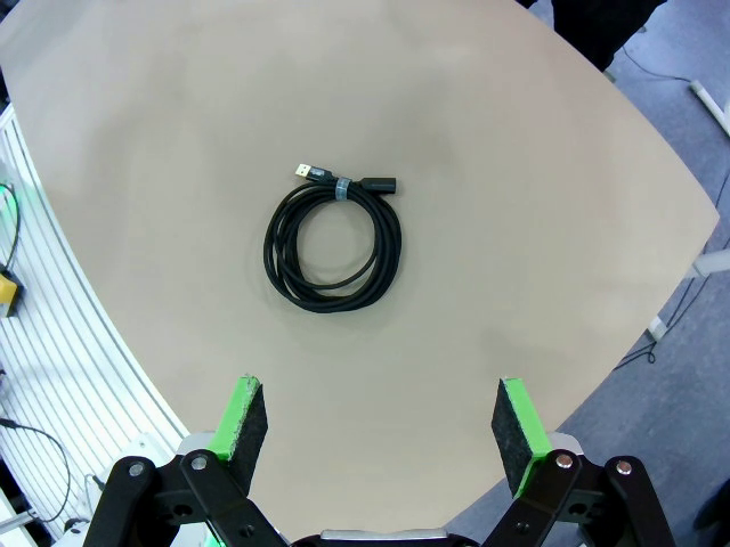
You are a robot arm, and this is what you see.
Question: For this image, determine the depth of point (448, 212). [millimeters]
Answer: 381

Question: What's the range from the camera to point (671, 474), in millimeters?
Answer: 1124

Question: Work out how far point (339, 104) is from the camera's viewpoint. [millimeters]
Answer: 399

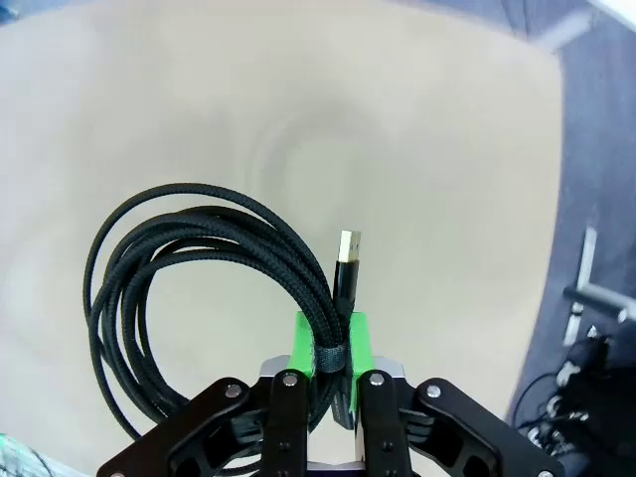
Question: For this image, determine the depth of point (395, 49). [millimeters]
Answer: 291

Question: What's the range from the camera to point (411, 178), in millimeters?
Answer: 309

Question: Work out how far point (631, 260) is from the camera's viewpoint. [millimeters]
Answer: 1240

